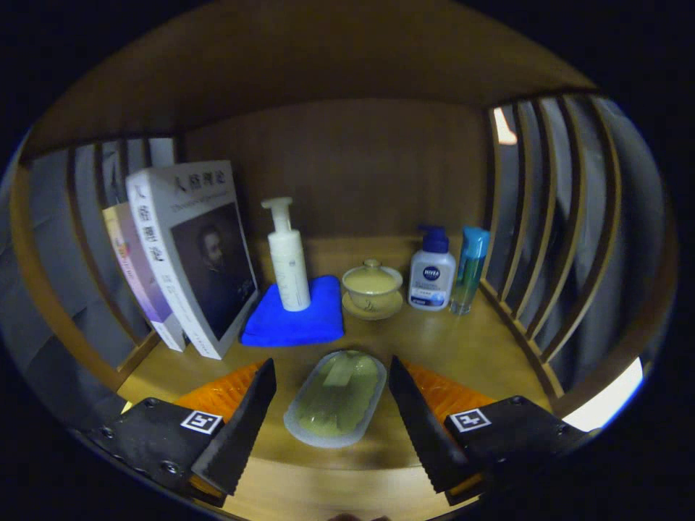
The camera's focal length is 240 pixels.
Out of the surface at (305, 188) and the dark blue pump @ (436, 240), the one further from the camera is the surface at (305, 188).
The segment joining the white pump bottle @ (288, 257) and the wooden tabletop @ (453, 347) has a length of 24.5 centimetres.
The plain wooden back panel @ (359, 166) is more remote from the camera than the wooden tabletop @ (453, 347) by 7.7 centimetres.
